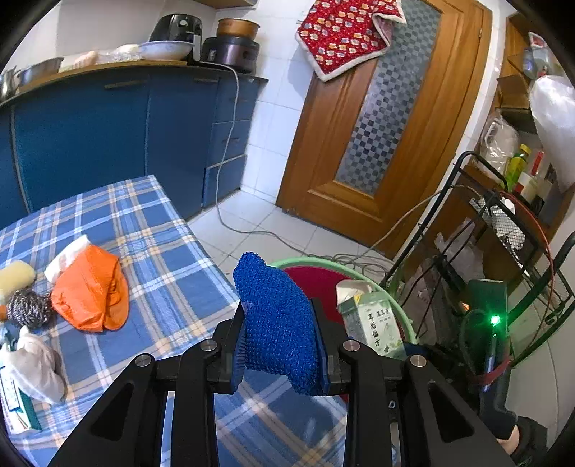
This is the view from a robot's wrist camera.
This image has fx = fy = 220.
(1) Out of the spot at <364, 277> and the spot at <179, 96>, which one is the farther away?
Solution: The spot at <179, 96>
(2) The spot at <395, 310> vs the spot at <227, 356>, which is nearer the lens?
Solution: The spot at <227, 356>
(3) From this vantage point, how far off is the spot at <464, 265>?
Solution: About 41.0 cm
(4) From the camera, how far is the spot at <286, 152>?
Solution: About 126.7 cm
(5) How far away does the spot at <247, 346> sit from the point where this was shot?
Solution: About 8.8 cm
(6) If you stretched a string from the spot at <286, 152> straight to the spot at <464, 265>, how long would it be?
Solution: About 113.9 cm
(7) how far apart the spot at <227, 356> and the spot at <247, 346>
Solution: About 2.0 cm
